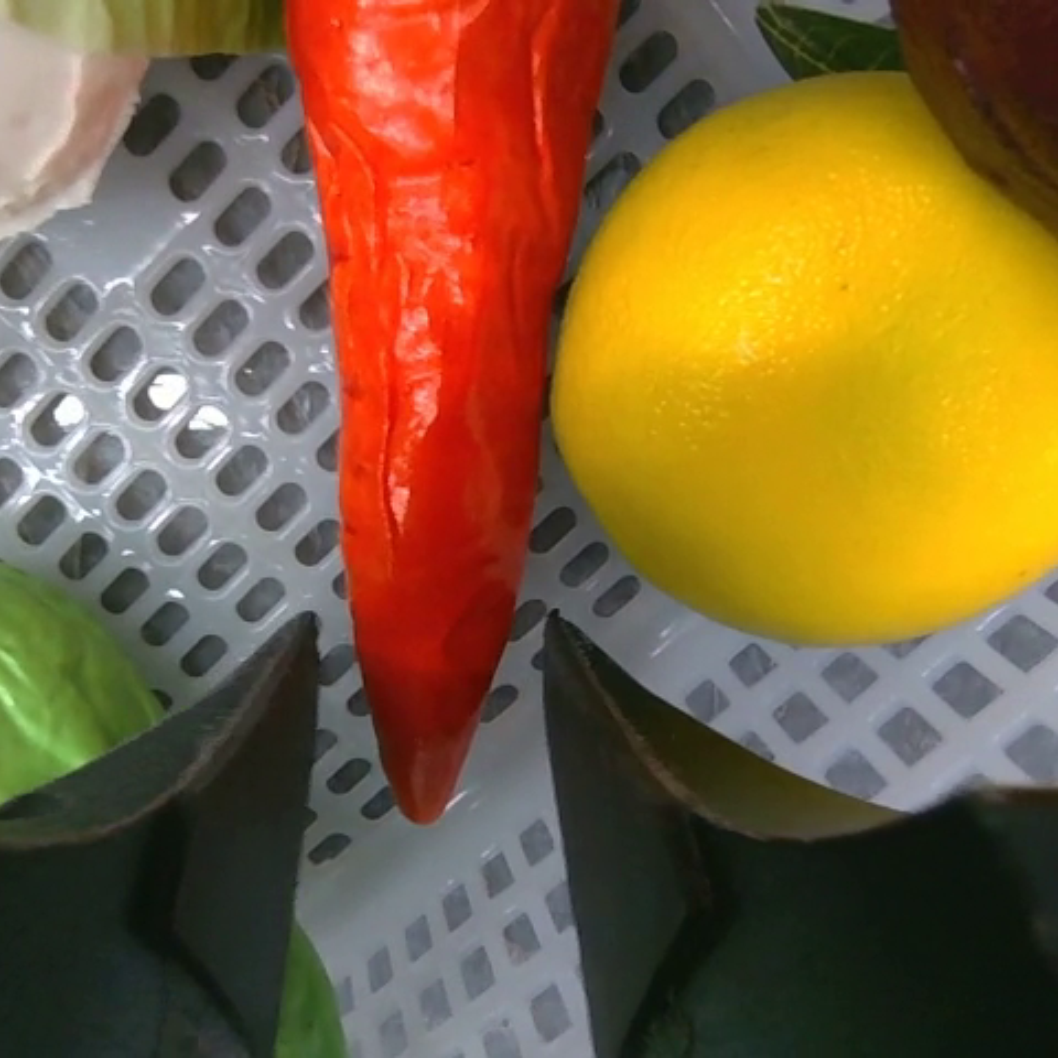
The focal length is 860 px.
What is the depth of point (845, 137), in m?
0.090
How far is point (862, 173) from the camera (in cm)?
9.0
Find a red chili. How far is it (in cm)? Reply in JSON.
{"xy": [441, 331], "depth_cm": 11.0}
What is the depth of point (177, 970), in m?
0.069
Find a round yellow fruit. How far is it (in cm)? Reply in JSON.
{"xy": [843, 355], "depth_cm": 9.5}
